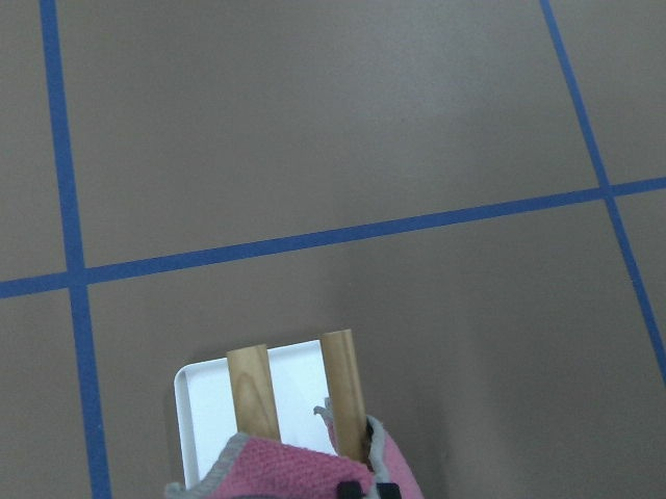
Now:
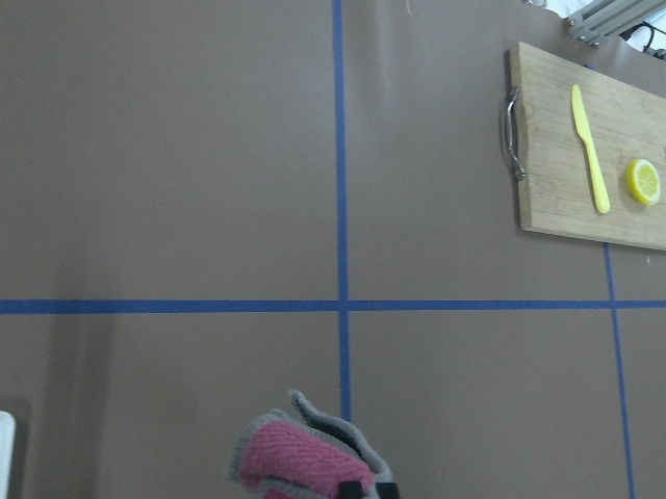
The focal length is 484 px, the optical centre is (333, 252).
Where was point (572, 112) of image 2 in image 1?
out of view
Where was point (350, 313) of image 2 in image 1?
[618, 197]
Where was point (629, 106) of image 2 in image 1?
out of view
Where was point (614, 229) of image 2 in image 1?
out of view
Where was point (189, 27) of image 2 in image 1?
out of view
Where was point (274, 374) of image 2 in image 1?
[561, 272]
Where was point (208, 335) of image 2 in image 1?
[487, 240]
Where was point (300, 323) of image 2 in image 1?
[571, 215]
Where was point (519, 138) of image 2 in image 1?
out of view
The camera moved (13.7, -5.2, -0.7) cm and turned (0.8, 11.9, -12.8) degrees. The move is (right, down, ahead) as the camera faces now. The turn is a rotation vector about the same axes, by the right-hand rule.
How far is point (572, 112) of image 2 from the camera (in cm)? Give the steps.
In image 1: out of view, so can't triangulate
Depth: about 62.2 cm
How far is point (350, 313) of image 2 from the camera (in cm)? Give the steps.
In image 1: (618, 197)
Lens distortion: small
With the camera's turn undone = (618, 197) rotated by (-0.8, -11.9, 12.8) degrees = (500, 257)
Parallax in x = 500 - 350 = 150 px
Pixels from centre = 500 - 333 = 167 px
Depth = (focal length * move right - pixels from centre * move ahead) / parallax = (484 * 13.7 - 167 * (-0.7)) / 150 = (6630.8 - (-116.9)) / 150 = 6747.7 / 150 = 45.0 cm
